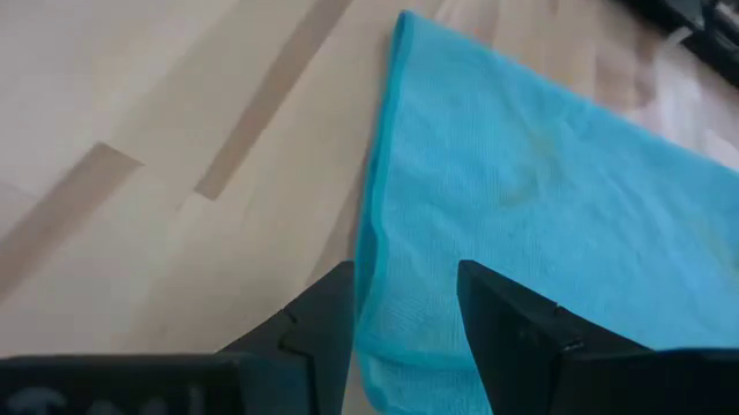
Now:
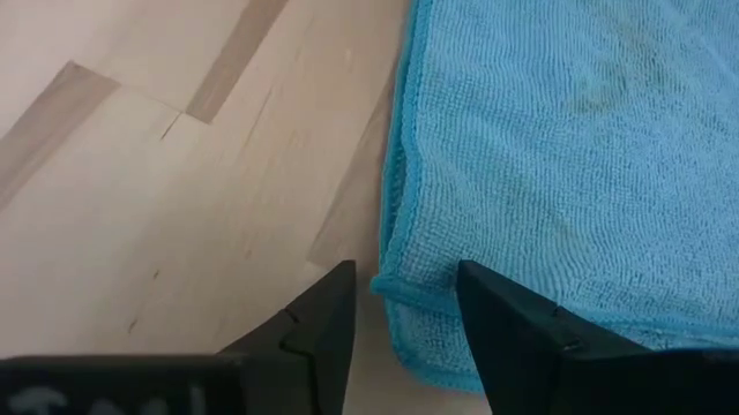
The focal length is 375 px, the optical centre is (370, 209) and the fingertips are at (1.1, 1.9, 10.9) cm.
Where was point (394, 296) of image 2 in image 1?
[366, 350]
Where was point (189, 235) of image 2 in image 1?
[194, 297]
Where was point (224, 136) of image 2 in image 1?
[227, 211]
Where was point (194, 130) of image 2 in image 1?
[201, 206]
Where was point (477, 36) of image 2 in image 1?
[429, 142]
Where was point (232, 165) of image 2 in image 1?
[231, 238]
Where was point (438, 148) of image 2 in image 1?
[398, 229]
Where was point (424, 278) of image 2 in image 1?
[390, 335]
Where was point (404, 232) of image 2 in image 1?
[376, 296]
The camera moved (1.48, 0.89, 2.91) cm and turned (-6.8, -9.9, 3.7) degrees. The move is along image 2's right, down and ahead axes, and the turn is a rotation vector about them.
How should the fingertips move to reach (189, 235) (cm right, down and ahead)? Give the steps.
In image 1: (194, 297)
Lens distortion: small
Without the rotation = (194, 297) rotated by (6.8, 9.9, -3.7) degrees = (275, 255)
Parallax in x = 275 - 189 = 86 px
Pixels from centre = 275 - 370 = -95 px
Depth = (focal length × move right - pixels from centre × move ahead) / parallax = (375 × 1.48 - (-95) × 2.91) / 86 = (555 - (-276.45)) / 86 = 831.45 / 86 = 9.7 cm
Right of the camera = (x - centre x) × depth / focal length = (189 - 370) × 9.7 / 375 = -4.7 cm
Down from the camera = (y - centre y) × depth / focal length = (235 - 209) × 9.7 / 375 = 0.7 cm
Offset = (right, down, depth) - fingertips = (-4.7, 0.7, 9.7) - (1.1, 1.9, 10.9) = (-5.8, -1.2, -1.2) cm
If I closed now, would that point be between the fingertips? no
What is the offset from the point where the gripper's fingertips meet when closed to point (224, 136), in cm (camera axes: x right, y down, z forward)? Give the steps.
In image 1: (227, 211)
Lens distortion: small
Without the rotation = (227, 211) rotated by (6.8, 9.9, -3.7) degrees = (296, 174)
Parallax in x = 296 - 224 = 72 px
Pixels from centre = 296 - 370 = -74 px
Depth = (focal length × move right - pixels from centre × move ahead) / parallax = (375 × 1.48 - (-74) × 2.91) / 72 = (555 - (-215.34)) / 72 = 770.34 / 72 = 10.7 cm
Right of the camera = (x - centre x) × depth / focal length = (224 - 370) × 10.7 / 375 = -4.2 cm
Down from the camera = (y - centre y) × depth / focal length = (136 - 209) × 10.7 / 375 = -2.1 cm
Offset = (right, down, depth) - fingertips = (-4.2, -2.1, 10.7) - (1.1, 1.9, 10.9) = (-5.3, -4.0, -0.2) cm
If I closed now, would that point be between the fingertips? no
